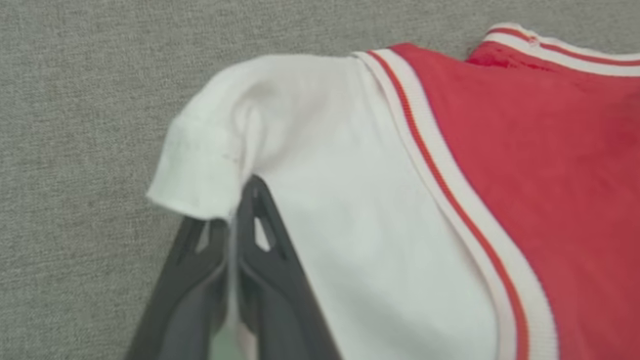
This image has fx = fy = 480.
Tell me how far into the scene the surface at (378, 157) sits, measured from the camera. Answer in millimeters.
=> Somewhere near 174 mm.
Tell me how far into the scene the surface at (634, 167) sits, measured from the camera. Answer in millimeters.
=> Somewhere near 210 mm.
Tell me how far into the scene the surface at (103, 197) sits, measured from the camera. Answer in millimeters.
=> Somewhere near 165 mm.
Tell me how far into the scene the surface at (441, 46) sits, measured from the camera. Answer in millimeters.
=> Somewhere near 230 mm.
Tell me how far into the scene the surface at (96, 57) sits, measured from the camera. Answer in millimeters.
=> Somewhere near 187 mm.
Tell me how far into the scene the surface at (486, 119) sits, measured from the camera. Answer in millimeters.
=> Somewhere near 202 mm.
